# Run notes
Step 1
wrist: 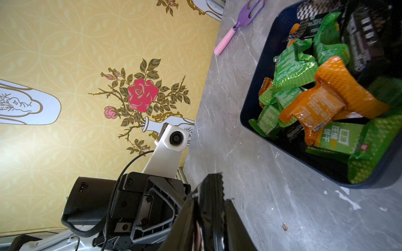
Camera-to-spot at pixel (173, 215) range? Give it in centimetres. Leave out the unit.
14.4
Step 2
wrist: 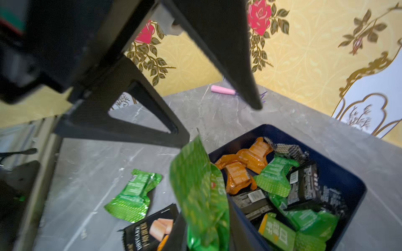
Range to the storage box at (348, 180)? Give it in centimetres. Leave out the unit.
21.9
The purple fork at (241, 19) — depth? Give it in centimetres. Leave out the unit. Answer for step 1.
41.6
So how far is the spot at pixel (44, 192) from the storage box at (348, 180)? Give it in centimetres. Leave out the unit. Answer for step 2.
51.9
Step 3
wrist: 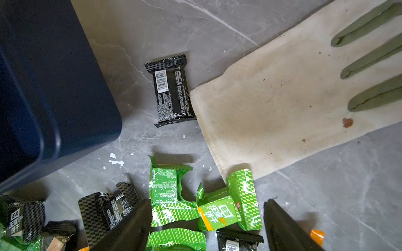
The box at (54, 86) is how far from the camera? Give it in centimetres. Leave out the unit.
10.9
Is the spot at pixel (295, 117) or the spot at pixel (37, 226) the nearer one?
spot at pixel (295, 117)
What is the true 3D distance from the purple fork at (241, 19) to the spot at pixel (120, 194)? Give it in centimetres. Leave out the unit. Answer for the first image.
49.2
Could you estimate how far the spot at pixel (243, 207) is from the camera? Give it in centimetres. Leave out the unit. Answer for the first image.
29.2
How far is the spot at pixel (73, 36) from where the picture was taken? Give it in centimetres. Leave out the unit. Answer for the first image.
46.7
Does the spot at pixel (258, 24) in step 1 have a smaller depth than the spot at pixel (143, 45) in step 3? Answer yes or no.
no
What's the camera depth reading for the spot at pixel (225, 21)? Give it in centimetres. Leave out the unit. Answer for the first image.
52.8
